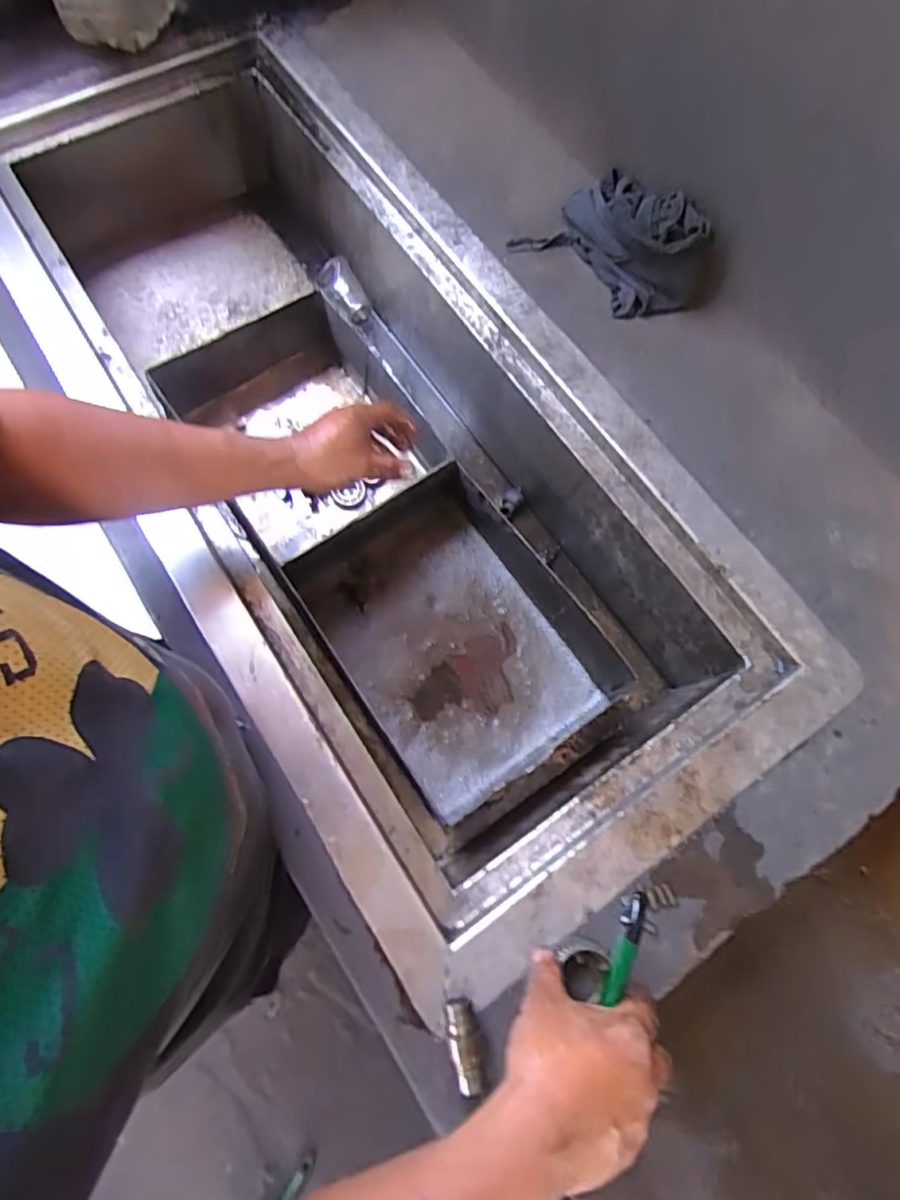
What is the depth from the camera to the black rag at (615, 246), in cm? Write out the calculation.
Opposite edges: (507, 248), (713, 228)
Actual size across the line of sight ≈ 24.7 cm
Size in the image = sqrt((713 - 507)^2 + (248 - 228)^2) = 207 px
Focal length ≈ 620 px
Distance from the camera = focal length * actual size / size in the image = 620 * 24.7 / 207 = 74.0 cm
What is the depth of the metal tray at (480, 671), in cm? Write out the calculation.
Opposite edges: (399, 499), (567, 767)
Actual size across the line of sight ≈ 39.2 cm
Size in the image = sqrt((567 - 399)^2 + (767 - 499)^2) = 316 px
Distance from the camera = focal length * actual size / size in the image = 620 * 39.2 / 316 = 76.9 cm
